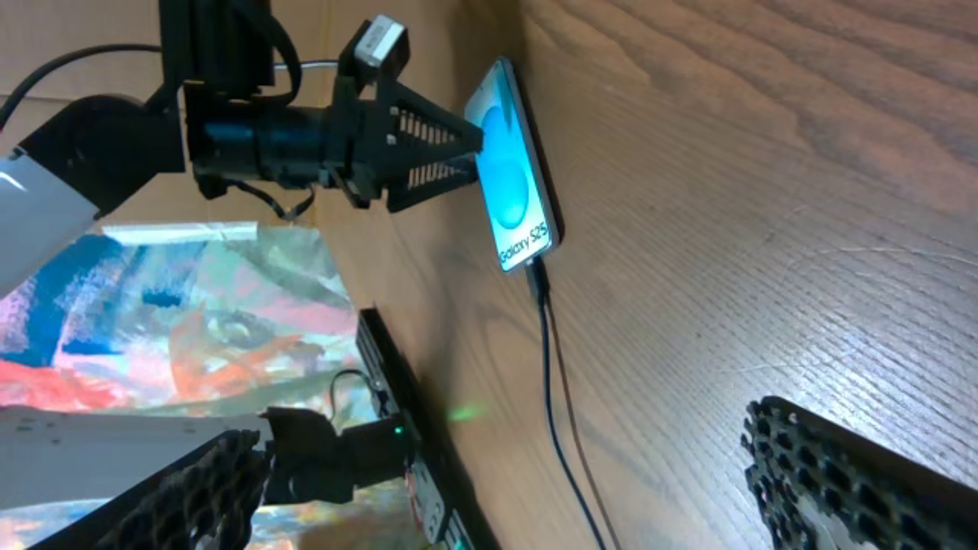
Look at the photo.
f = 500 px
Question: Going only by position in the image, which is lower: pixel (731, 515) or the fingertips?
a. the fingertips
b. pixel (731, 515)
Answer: b.

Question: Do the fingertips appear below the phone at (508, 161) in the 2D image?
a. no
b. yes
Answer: b.

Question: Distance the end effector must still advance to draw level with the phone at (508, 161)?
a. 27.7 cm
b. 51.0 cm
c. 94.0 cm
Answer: a.

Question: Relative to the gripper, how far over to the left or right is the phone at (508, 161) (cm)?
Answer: right 1.5 cm

